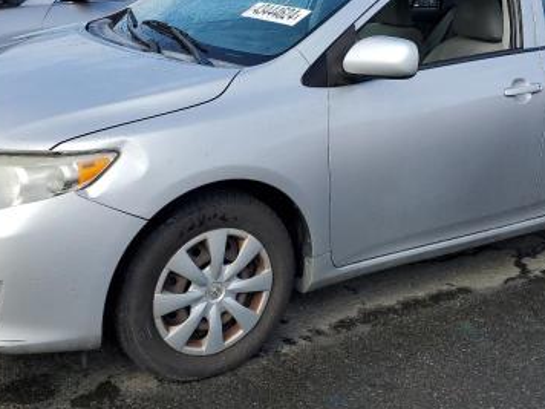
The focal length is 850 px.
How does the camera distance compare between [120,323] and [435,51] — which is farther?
[435,51]

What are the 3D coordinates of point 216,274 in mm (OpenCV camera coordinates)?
(-199, 250, 3057)

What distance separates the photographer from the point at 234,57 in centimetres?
327

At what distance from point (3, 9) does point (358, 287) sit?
3260 millimetres

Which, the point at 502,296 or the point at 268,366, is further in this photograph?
the point at 502,296

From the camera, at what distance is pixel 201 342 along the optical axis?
10.3 feet

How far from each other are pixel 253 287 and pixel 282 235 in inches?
8.6

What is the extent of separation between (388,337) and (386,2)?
4.60 ft

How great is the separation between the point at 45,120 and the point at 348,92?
1135mm

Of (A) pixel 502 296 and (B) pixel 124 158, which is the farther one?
(A) pixel 502 296

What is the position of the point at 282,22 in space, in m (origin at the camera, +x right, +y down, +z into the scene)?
(0.04, -0.75, 3.43)

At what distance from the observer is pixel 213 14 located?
3.71m

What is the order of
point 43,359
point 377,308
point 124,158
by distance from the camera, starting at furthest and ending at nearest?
point 377,308 > point 43,359 > point 124,158

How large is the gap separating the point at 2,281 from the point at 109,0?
3.94 metres

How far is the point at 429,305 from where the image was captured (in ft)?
12.9

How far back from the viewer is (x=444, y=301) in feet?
13.1

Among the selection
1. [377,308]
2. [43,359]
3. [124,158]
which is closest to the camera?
[124,158]

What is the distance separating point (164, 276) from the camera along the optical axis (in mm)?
2940

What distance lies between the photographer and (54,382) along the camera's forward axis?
3146mm

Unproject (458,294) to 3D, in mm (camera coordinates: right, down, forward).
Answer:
(891, 431, 4063)

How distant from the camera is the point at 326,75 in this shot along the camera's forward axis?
319 cm

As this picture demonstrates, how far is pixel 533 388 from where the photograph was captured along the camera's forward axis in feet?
10.6

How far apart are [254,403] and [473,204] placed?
1364 millimetres
